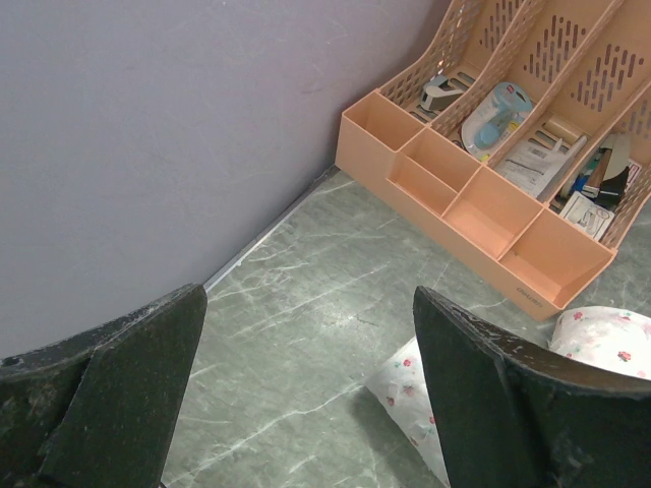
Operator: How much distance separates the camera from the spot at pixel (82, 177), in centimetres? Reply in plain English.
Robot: The distance from the camera to the spot at pixel (82, 177) is 25.3 cm.
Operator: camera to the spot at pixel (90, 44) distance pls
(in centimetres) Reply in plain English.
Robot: The depth of the spot at pixel (90, 44) is 20.7 cm.
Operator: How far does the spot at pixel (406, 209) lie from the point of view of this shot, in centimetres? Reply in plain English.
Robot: From the lens, the spot at pixel (406, 209) is about 49.6 cm away.
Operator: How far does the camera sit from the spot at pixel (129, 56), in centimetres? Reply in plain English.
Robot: The spot at pixel (129, 56) lies at roughly 22.9 cm from the camera.
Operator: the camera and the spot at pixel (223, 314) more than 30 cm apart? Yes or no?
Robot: Yes
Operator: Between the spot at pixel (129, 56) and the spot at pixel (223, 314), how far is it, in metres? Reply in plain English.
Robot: Measured in 3D, the distance from the spot at pixel (223, 314) to the spot at pixel (129, 56) is 0.271 m.
